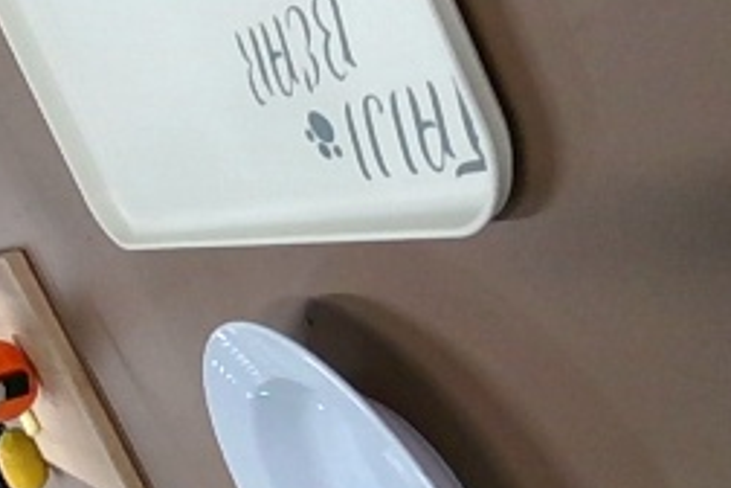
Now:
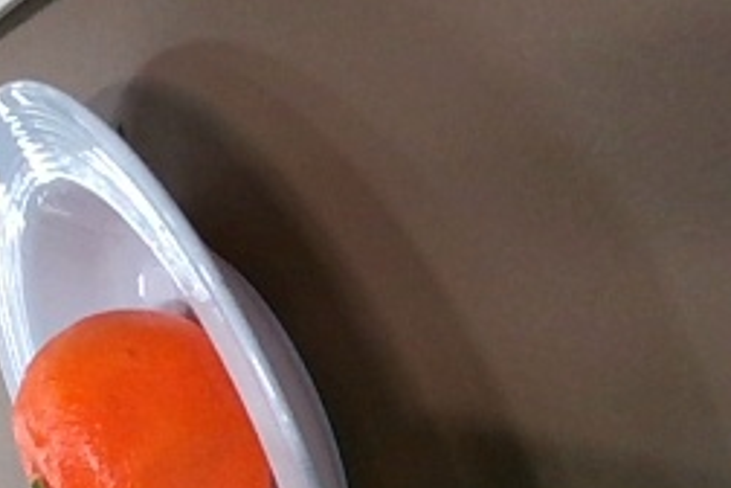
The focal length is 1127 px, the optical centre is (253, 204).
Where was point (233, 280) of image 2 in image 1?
[406, 429]
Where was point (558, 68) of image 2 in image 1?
[600, 379]
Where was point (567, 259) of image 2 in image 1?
[614, 461]
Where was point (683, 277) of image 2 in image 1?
[672, 482]
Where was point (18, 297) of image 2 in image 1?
[242, 423]
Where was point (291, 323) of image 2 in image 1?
[446, 454]
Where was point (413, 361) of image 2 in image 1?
out of view
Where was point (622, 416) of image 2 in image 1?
out of view
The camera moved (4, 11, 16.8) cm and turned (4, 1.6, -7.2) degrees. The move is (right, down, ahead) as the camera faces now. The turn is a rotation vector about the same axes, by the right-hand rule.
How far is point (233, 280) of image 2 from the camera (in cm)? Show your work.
Match in image 1: (406, 429)
Lens distortion: small
Corrected for the turn = (406, 429) rotated by (-4, -1.6, 7.2) degrees = (342, 527)
Parallax in y = 527 - 280 = 247 px
Pixels from centre = 527 - 204 = 323 px
Depth = (focal length * move down - pixels from centre * move ahead) / parallax = (1127 * 11 - 323 * 16.8) / 247 = (12397 - 5426.4) / 247 = 6970.6 / 247 = 28.2 cm
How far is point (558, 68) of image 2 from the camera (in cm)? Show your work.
Match in image 1: (600, 379)
Lens distortion: small
Corrected for the turn = (600, 379) rotated by (-4, -1.6, 7.2) degrees = (541, 499)
Parallax in y = 499 - 68 = 431 px
Pixels from centre = 499 - 204 = 295 px
Depth = (focal length * move down - pixels from centre * move ahead) / parallax = (1127 * 11 - 295 * 16.8) / 431 = (12397 - 4956) / 431 = 7441 / 431 = 17.3 cm
